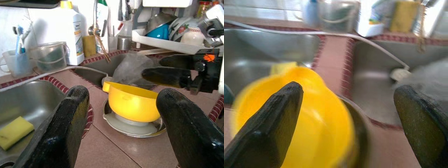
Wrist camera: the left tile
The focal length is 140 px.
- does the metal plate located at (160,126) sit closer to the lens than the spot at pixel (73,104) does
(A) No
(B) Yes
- (A) No
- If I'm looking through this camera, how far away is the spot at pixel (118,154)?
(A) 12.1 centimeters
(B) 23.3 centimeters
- (B) 23.3 centimeters
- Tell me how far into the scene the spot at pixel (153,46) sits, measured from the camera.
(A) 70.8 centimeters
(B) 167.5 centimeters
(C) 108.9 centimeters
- (A) 70.8 centimeters
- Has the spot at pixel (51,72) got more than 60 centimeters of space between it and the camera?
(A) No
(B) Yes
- (A) No
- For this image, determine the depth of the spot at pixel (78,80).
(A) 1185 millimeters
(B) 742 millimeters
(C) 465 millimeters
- (C) 465 millimeters
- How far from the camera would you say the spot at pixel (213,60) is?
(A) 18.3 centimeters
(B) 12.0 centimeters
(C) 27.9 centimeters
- (A) 18.3 centimeters
